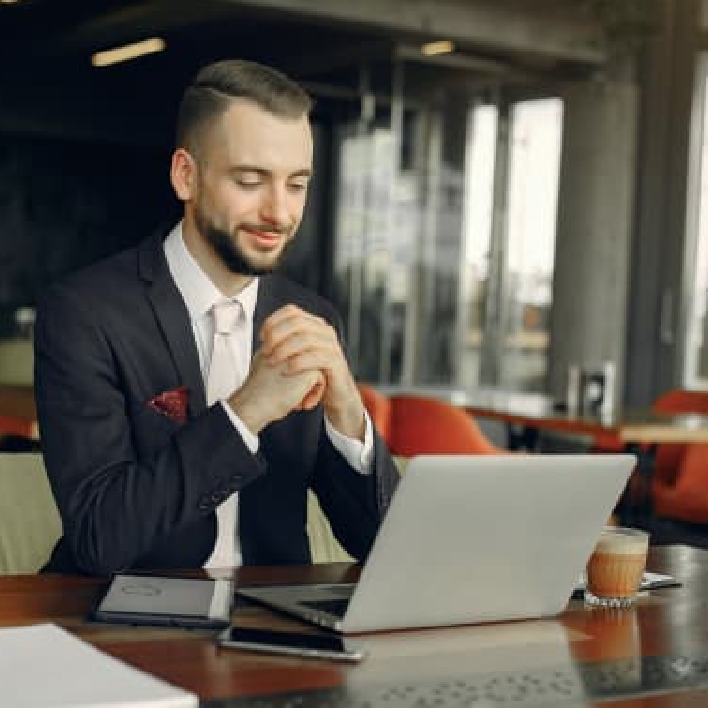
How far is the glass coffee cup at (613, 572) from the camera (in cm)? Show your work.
Endpoints: (616, 527), (616, 607)
True span ≈ 10.1 cm
Apparent span = 607 − 527 = 80 px
Focal length ≈ 1330 px
Distance = focal length × true span ÷ apparent span = 1330 × 10.1 ÷ 80 = 167.9 cm
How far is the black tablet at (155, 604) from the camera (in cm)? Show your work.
Endpoints: (100, 598), (232, 605)
True span ≈ 14.6 cm
Apparent span = √((232 − 100)² + (605 − 598)²) = 132 px
Distance = focal length × true span ÷ apparent span = 1330 × 14.6 ÷ 132 = 147.1 cm
